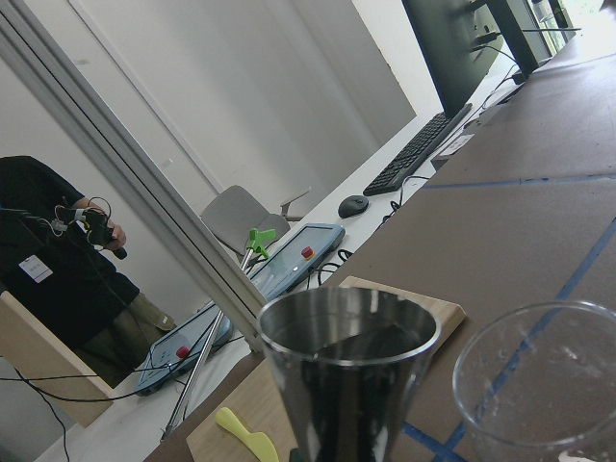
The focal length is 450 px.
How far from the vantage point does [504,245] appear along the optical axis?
0.550m

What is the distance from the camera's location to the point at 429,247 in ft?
2.133

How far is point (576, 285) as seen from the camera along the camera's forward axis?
1.426 feet

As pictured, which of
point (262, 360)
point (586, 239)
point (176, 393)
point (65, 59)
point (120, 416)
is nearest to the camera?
point (586, 239)

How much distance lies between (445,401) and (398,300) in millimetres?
263

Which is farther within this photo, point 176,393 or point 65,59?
point 176,393

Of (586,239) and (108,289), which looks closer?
(586,239)

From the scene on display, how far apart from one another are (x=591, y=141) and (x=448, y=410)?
451mm

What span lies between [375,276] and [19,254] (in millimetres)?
897

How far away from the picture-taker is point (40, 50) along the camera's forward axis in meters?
0.554

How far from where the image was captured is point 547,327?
0.214m

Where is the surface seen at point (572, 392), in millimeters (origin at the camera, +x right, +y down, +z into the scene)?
(128, 77, 216)

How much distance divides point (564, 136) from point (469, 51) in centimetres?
45.7

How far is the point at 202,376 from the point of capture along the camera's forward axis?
99.3 cm

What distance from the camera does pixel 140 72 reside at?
7.929ft

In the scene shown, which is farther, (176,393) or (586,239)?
(176,393)

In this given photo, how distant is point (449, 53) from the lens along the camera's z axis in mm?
973

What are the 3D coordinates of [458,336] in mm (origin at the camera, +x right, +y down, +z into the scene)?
(159, 109, 472)

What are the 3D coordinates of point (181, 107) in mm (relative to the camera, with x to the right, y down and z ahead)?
(-714, -708, 2521)

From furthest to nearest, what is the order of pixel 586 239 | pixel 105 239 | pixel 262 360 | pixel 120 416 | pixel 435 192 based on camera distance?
pixel 105 239
pixel 120 416
pixel 435 192
pixel 262 360
pixel 586 239

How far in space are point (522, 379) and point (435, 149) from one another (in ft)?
3.667

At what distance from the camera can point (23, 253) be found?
108.4 cm

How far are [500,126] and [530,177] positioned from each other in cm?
24.5
